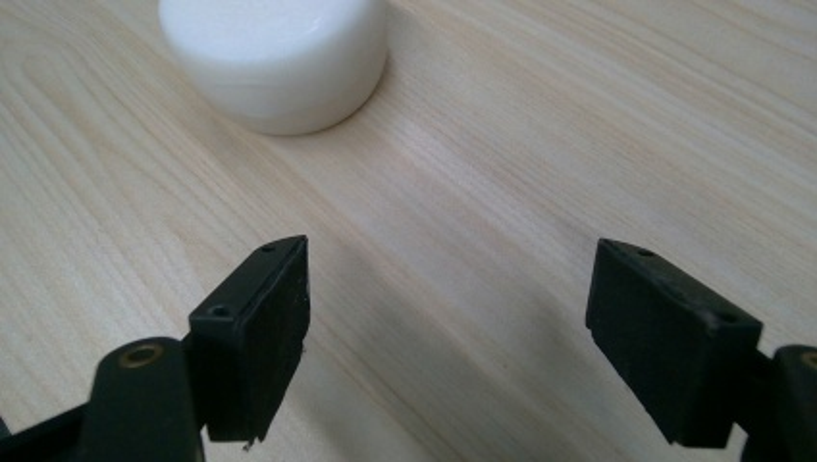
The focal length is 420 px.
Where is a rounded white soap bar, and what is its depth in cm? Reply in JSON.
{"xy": [282, 58], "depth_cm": 11.0}
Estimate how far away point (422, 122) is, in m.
0.14
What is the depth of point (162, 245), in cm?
13.1
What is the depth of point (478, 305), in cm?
12.0
